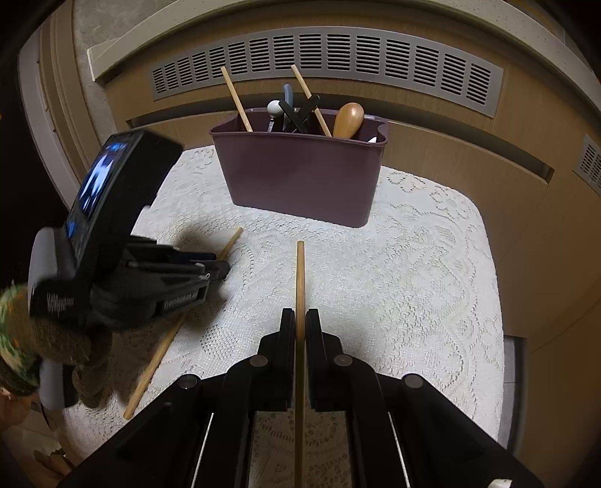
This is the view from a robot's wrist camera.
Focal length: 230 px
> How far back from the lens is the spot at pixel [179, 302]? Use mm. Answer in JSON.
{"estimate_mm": 123}
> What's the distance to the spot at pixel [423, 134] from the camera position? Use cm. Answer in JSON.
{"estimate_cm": 25.7}
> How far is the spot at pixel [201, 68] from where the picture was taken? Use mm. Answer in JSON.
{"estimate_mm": 264}
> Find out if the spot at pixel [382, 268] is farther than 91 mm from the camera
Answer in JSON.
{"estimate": true}
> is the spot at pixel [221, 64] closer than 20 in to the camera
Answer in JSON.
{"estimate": true}
